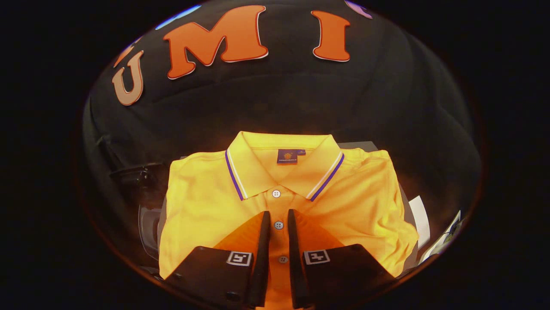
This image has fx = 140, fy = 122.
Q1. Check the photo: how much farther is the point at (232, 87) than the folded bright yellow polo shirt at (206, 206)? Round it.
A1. 28 centimeters.

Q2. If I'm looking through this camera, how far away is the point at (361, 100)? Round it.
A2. 54 centimeters.

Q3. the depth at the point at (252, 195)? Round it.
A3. 16 centimeters.

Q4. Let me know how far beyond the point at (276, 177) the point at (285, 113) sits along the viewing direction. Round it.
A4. 38 centimeters.

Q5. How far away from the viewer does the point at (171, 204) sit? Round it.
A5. 15 centimeters.

